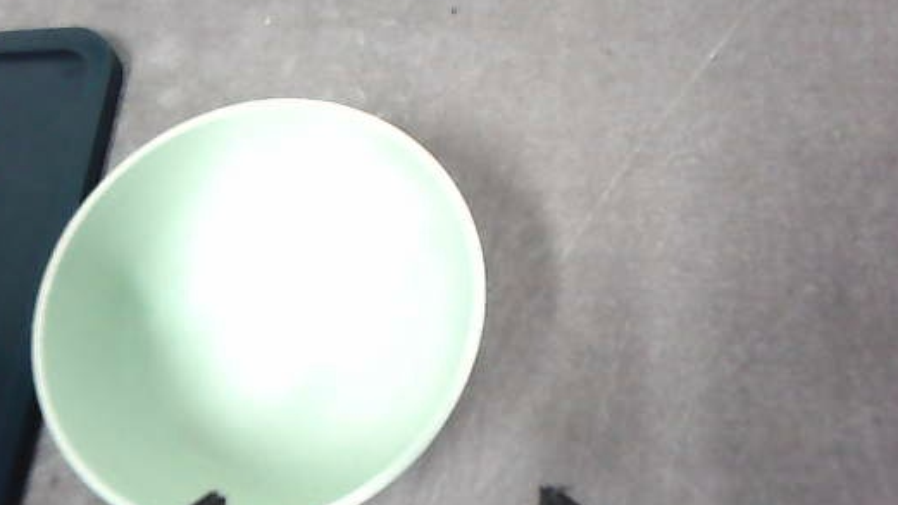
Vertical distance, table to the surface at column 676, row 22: 0 millimetres
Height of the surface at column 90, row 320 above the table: 38 millimetres
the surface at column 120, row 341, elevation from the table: 25 millimetres
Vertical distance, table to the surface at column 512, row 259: 0 millimetres
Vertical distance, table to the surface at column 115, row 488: 52 millimetres
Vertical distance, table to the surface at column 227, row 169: 35 millimetres
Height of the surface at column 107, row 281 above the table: 36 millimetres
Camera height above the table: 253 millimetres
